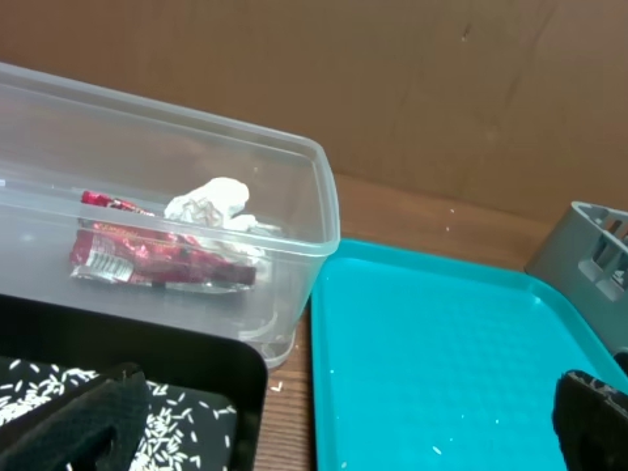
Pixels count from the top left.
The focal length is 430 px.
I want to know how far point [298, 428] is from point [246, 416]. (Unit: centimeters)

3.7 cm.

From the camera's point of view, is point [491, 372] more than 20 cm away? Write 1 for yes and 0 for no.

1

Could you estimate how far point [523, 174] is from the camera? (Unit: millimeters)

637 mm.

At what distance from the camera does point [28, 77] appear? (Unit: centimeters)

36.2 cm.

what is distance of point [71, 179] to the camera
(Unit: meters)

0.412 m.

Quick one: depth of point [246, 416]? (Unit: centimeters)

25.6 cm.

